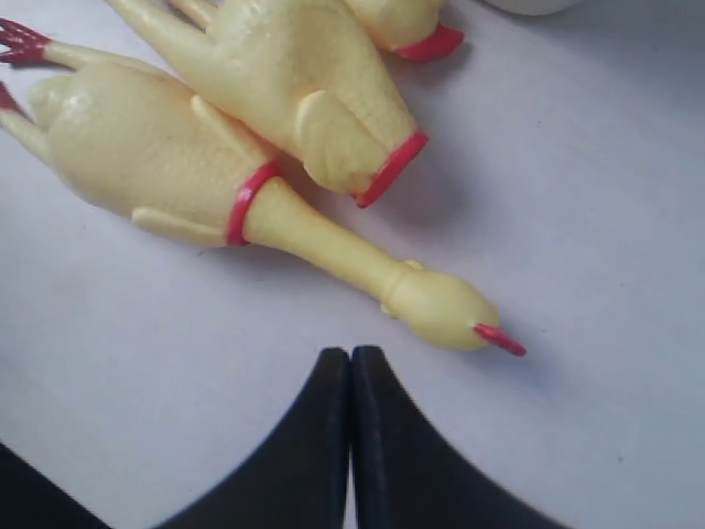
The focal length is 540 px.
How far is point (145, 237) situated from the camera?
336 mm

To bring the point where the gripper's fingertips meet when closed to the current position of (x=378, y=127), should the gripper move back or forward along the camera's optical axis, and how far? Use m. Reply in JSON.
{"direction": "forward", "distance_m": 0.148}

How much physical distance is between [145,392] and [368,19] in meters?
0.25

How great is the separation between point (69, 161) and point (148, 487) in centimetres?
19.1

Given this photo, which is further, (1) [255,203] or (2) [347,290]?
(2) [347,290]

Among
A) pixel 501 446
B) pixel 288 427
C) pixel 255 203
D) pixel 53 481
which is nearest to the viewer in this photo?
pixel 288 427

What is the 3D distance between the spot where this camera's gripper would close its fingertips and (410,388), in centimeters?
20.1

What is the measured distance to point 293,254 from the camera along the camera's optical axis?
0.965 feet

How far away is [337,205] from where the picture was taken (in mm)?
325

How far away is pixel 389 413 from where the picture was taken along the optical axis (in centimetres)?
8.6

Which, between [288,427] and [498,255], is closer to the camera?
[288,427]

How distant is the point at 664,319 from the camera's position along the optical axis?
30.0cm

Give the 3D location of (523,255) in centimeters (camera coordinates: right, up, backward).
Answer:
(9.9, -0.7, -31.1)

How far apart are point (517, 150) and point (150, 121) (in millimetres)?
202

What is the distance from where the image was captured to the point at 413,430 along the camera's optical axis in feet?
0.27

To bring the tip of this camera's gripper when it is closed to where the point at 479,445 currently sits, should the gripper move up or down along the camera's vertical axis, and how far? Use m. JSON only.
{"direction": "down", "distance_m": 0.081}

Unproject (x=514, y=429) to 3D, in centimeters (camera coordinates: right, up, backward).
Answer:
(9.1, -10.4, -30.3)

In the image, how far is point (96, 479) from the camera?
0.32 metres

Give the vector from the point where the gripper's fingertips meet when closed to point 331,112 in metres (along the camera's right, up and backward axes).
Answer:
(-0.009, 0.094, -0.140)

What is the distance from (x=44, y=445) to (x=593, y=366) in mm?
324

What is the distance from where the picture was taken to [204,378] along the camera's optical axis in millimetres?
324

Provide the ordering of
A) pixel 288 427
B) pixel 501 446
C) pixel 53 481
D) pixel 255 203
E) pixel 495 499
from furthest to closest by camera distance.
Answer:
pixel 53 481 → pixel 501 446 → pixel 255 203 → pixel 288 427 → pixel 495 499

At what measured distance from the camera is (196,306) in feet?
1.08

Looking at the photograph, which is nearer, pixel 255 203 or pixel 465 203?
pixel 255 203

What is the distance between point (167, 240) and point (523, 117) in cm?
22.6

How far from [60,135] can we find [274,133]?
0.10m

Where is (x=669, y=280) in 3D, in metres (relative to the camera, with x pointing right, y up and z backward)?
(0.176, -0.021, -0.302)
